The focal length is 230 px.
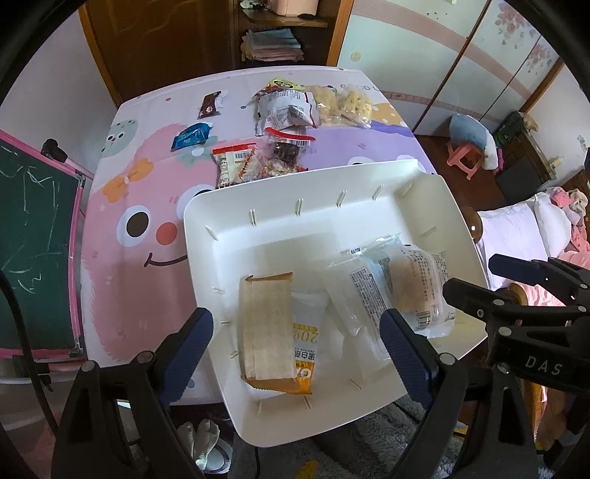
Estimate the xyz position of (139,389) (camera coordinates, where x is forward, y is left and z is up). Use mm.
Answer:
(54, 53, -48)

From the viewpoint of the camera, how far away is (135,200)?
293mm

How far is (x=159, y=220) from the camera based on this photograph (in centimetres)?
28.7

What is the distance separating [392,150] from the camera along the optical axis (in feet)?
1.213

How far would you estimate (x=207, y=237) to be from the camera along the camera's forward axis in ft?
0.846

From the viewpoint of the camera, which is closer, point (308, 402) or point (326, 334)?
point (308, 402)

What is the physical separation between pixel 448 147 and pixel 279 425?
6.278ft

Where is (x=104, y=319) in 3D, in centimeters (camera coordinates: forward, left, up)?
(23.3, 27.6, -10.1)

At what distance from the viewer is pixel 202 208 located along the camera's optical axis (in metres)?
0.221

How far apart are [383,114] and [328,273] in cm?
38.8

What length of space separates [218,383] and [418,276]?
0.227m

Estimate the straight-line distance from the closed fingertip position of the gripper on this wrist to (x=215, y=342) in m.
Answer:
0.103

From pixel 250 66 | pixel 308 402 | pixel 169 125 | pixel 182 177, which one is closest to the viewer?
pixel 308 402

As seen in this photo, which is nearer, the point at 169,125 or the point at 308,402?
the point at 308,402

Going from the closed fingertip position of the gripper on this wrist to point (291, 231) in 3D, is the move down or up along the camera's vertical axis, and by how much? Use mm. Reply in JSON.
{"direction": "up", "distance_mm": 59}

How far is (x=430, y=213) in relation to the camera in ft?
0.936

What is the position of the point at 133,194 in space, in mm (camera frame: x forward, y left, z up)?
(296, 262, 91)

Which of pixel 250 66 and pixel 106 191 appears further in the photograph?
pixel 250 66

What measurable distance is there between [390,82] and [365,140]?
94.1cm

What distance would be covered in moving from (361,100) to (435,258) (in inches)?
13.20

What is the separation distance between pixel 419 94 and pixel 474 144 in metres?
0.530

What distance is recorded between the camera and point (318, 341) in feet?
0.837

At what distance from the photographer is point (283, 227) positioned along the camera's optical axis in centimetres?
29.6

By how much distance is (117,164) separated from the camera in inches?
12.26

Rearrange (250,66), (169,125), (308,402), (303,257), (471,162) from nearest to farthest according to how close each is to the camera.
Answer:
(308,402)
(303,257)
(169,125)
(250,66)
(471,162)

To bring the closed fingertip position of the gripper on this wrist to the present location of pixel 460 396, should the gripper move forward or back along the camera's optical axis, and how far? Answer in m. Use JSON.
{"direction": "back", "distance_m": 0.083}

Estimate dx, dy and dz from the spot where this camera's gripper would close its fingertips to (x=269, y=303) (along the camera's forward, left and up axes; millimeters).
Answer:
(112, 27, -24)
